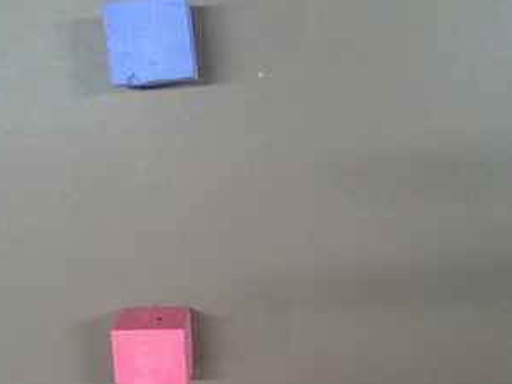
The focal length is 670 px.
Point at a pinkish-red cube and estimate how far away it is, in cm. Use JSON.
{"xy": [150, 353], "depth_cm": 54.6}
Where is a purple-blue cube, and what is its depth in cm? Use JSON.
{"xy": [150, 42], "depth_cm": 48.1}
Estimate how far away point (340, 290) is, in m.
0.584
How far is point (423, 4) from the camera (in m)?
0.522
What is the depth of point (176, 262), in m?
0.584
